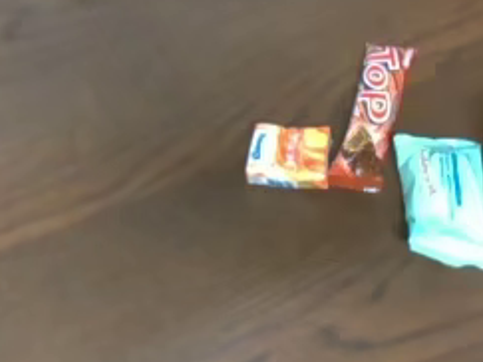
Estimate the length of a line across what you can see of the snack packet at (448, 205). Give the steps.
True size: about 10.9 cm
Opposite edges: (439, 140), (458, 266)
Size in pixels = sqrt((458 - 439)^2 + (266 - 140)^2) = 127 px
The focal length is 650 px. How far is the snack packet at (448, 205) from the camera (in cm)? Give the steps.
Distance from the camera = focal length * true size / size in pixels = 650 * 10.9 / 127 = 55.8 cm
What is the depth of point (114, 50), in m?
0.671
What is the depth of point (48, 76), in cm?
66.4
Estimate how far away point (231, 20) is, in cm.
67.4
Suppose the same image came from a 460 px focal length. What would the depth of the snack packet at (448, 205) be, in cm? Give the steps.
Distance from the camera = focal length * true size / size in pixels = 460 * 10.9 / 127 = 39.5 cm
